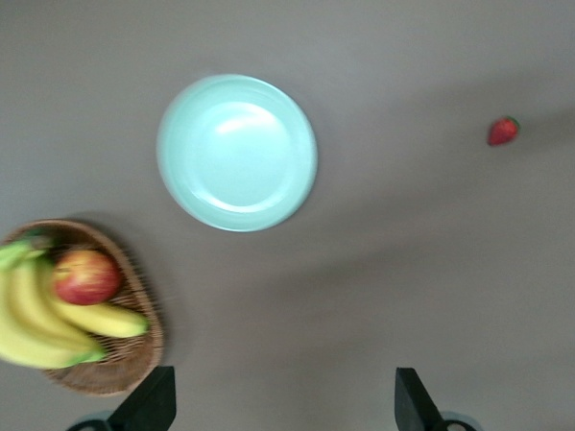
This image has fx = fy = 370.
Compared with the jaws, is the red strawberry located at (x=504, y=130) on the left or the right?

right

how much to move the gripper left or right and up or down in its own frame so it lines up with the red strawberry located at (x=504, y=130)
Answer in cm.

right: 25.7 cm and up: 16.8 cm

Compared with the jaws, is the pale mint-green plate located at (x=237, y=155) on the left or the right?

left

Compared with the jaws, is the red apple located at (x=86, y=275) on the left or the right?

left

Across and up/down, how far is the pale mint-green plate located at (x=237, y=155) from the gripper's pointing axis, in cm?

left: 8.7 cm and up: 13.7 cm

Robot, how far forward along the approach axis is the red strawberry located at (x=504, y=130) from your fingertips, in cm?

32.3 cm

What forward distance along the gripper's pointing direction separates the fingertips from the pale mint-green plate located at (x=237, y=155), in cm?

34.5 cm

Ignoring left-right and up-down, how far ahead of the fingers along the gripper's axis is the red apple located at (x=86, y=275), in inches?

12.3 in

